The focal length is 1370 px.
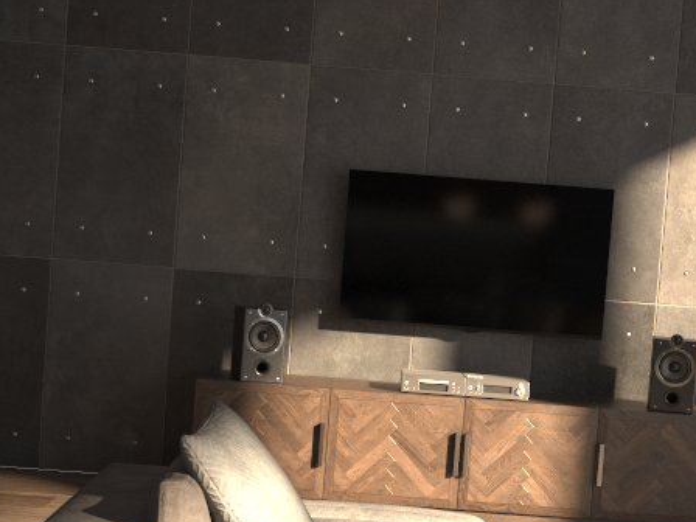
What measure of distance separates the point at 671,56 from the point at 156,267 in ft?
8.78

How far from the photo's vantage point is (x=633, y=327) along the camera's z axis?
6.61 m

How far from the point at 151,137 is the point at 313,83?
81cm

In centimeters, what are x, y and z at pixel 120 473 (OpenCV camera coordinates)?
(-58, 54, 348)

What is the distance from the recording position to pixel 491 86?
660 centimetres

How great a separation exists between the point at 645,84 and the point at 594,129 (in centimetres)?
33

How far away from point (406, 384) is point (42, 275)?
1.86 metres

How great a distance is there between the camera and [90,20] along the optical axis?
260 inches

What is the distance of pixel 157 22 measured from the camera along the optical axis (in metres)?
6.61

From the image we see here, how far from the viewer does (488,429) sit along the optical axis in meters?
6.09

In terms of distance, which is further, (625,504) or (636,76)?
(636,76)

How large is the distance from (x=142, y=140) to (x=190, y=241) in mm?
532

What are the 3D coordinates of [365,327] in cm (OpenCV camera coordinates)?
(9, 32, 662)

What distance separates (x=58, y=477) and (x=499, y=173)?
2544 millimetres

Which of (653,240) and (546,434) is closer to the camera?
(546,434)

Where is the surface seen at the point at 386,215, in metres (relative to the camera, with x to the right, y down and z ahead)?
(0.18, -0.22, 6.52)

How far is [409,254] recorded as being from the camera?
6.53m

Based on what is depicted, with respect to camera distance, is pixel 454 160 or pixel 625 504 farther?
pixel 454 160

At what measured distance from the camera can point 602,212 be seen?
6518 millimetres

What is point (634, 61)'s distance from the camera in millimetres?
6591

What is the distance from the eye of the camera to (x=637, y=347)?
260 inches
